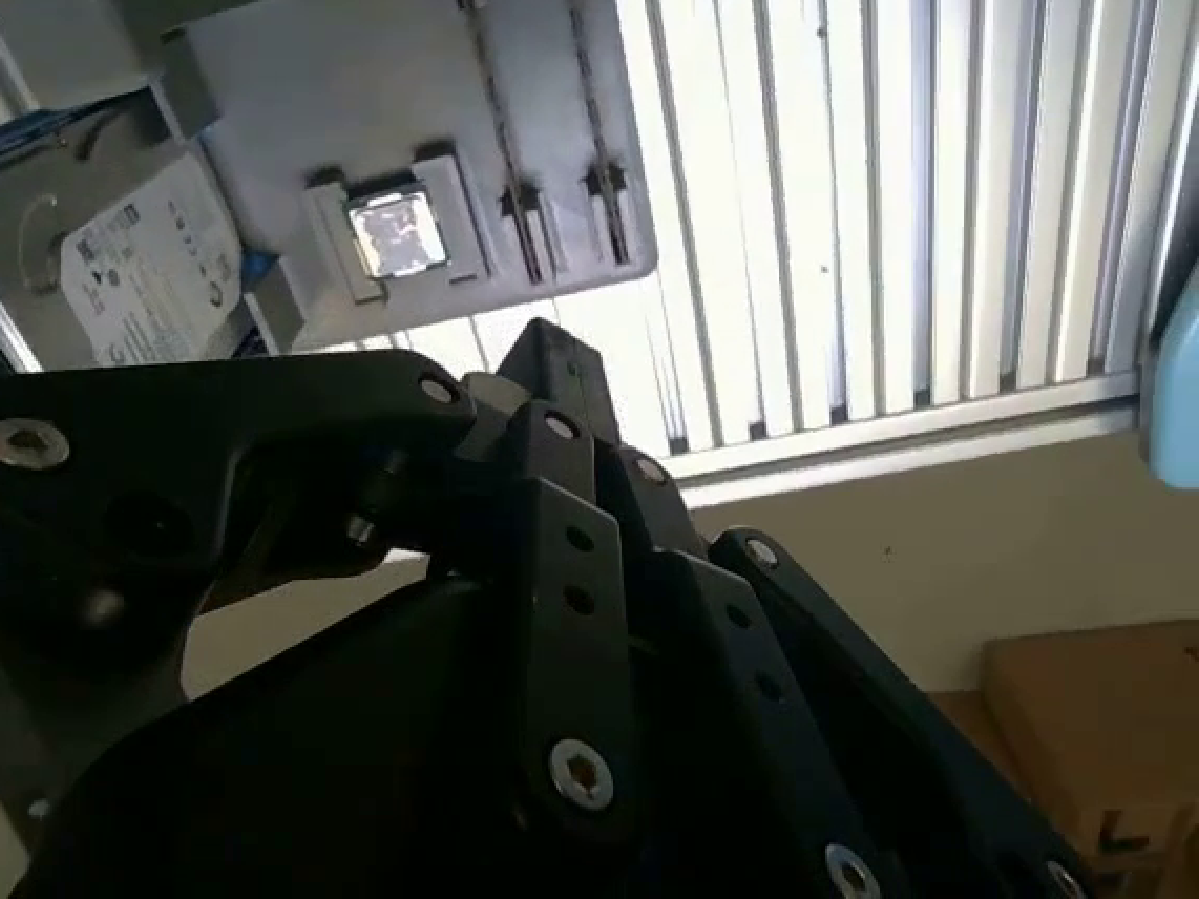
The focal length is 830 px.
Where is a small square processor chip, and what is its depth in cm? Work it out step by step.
Location: (395, 234)
Edges: (384, 193), (408, 274)
Size in pixels = √((408 - 384)² + (274 - 193)²) = 84 px
Physical size ≈ 3.4 cm
Distance = focal length × physical size / size in pixels = 830 × 3.4 / 84 = 33.6 cm
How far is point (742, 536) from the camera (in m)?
0.116
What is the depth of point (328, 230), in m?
0.342
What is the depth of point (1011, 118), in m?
0.332
